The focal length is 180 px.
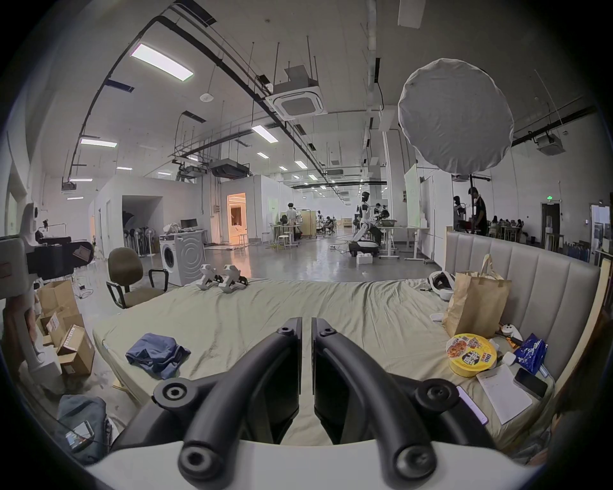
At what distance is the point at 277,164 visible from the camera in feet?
25.233

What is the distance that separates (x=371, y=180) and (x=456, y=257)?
6984 millimetres

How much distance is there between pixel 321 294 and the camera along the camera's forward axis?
1066 mm

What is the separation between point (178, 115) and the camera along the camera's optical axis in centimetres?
432.2

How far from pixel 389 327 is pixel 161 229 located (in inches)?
310.16

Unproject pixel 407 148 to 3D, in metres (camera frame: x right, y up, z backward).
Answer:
(3.578, 3.449, -5.216)

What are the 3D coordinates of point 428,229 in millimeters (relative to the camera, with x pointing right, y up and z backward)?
(2649, 349, -3363)

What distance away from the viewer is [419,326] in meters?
0.611

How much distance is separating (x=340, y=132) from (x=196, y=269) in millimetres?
7609

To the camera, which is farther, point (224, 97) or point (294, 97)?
point (224, 97)

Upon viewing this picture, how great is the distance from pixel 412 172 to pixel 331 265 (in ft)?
9.665

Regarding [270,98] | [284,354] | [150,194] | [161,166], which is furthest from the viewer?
[161,166]

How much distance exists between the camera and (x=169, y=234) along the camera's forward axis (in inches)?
90.25

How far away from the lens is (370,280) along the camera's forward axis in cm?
262.7

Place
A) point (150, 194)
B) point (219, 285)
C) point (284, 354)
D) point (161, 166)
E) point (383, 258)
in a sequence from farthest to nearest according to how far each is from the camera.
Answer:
1. point (161, 166)
2. point (150, 194)
3. point (383, 258)
4. point (219, 285)
5. point (284, 354)

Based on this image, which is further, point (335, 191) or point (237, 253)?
point (335, 191)

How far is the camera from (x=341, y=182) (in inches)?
290.19

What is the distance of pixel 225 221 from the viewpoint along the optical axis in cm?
763.8

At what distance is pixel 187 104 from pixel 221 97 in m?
1.231

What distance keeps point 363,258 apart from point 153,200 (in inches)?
312.68

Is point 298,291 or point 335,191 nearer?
point 298,291

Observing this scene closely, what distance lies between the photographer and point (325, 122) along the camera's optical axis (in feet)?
20.441

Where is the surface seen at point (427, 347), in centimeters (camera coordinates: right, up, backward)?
(42.2, -35.9, -47.8)
